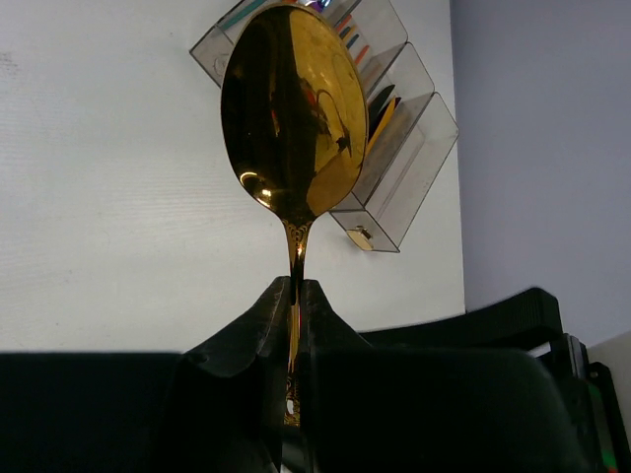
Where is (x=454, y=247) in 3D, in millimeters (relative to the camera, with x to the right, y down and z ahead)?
(245, 8, 661)

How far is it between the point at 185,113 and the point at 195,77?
1.55 inches

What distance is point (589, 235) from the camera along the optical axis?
22.45 inches

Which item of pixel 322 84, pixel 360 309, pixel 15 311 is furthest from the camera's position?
pixel 360 309

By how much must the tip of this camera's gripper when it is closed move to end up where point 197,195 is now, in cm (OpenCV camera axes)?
(-10.8, -6.4, 23.4)

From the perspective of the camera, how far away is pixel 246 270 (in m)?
0.42

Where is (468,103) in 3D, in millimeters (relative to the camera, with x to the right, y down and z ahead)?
(282, -249, 686)

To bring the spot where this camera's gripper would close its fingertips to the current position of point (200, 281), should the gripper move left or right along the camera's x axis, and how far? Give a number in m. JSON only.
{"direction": "left", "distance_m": 0.106}

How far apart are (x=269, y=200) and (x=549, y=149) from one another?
2.049ft

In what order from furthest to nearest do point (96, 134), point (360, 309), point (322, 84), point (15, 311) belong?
point (360, 309) → point (96, 134) → point (15, 311) → point (322, 84)

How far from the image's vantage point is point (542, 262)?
0.62 m

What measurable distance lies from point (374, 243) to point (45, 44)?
0.38m

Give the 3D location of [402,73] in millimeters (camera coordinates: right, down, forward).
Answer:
(126, -234, 529)

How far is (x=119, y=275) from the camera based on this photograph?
1.119 ft

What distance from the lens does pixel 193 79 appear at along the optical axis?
1.239 ft

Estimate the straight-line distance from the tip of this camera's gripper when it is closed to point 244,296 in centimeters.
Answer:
28.0

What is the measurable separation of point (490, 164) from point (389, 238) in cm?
32.8

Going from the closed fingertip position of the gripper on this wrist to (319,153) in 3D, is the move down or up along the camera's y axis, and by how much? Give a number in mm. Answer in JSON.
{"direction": "up", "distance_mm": 44}

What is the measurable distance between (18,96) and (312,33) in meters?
0.30

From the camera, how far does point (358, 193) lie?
463 mm

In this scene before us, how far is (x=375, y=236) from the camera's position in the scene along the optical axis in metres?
0.47

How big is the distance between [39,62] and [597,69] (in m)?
0.67

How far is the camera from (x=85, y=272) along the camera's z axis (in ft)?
1.06

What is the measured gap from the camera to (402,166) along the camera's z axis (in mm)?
572

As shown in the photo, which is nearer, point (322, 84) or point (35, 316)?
point (322, 84)

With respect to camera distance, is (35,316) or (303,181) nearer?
(303,181)

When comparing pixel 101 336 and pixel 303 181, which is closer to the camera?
pixel 303 181
